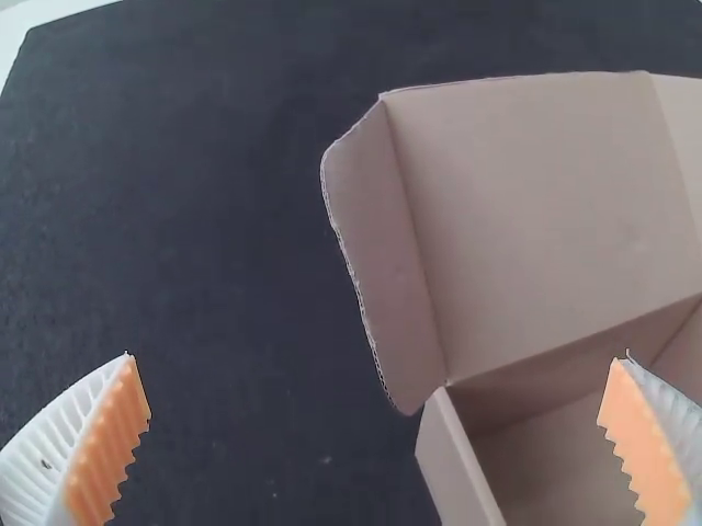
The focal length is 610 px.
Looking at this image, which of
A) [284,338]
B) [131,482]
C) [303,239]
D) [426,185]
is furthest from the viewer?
[303,239]

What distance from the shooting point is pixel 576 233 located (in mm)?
272

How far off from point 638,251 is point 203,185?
31.5cm

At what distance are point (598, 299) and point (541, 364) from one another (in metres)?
0.041

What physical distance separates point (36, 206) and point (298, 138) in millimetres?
232

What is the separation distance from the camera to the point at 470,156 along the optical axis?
10.25 inches

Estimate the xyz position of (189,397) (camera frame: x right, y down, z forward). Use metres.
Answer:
(-0.112, 0.073, 0.338)

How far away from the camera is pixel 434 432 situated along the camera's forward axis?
10.45 inches

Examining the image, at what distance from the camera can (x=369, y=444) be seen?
12.91 inches

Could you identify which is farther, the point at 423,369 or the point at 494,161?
the point at 494,161

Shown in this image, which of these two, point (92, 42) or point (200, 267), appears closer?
point (200, 267)

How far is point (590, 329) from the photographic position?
0.270 m

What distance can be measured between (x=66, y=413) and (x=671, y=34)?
2.643ft

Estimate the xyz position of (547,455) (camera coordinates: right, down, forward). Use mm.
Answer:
(98, 105, 326)

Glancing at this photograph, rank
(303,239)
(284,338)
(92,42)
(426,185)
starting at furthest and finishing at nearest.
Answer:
1. (92,42)
2. (303,239)
3. (284,338)
4. (426,185)

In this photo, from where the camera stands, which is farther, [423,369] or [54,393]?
[54,393]

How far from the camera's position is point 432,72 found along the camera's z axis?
54.5cm

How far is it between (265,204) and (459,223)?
212 mm

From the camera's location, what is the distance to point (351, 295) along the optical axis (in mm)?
388

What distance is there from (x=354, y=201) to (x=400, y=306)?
41 mm

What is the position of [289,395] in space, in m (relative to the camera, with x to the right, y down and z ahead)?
(-0.052, 0.070, 0.344)

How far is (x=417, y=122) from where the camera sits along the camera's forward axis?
0.255m

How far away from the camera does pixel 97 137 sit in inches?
18.72
